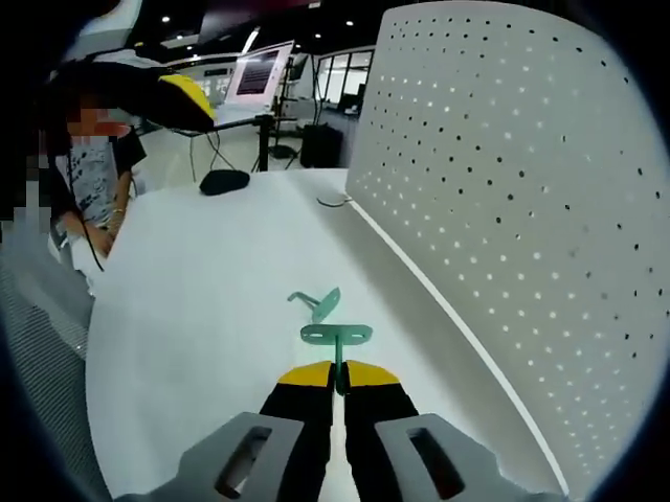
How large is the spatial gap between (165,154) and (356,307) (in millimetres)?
3628

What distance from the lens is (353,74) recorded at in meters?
3.804

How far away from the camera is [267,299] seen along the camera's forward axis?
0.703 feet

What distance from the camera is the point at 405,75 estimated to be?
20.4 centimetres

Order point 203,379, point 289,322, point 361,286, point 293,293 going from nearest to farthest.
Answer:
1. point 203,379
2. point 289,322
3. point 293,293
4. point 361,286

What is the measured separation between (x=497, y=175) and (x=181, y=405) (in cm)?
33.9

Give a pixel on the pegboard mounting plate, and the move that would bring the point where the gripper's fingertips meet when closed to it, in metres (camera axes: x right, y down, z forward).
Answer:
[525, 199], offset (0.150, -0.107, 0.008)

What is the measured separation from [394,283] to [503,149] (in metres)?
0.196

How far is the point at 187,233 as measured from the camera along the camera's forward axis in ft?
0.861

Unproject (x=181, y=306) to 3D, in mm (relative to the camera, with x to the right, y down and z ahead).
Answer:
(-161, 49, 182)

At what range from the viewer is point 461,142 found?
17.9cm

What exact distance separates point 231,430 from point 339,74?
19.631 feet

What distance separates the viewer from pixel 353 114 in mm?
2046

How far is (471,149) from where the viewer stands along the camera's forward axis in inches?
6.71

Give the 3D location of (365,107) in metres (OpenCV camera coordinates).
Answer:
(0.044, -0.244, 0.293)

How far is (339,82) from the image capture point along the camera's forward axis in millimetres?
4064

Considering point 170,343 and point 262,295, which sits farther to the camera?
point 262,295

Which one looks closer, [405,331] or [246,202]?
[405,331]
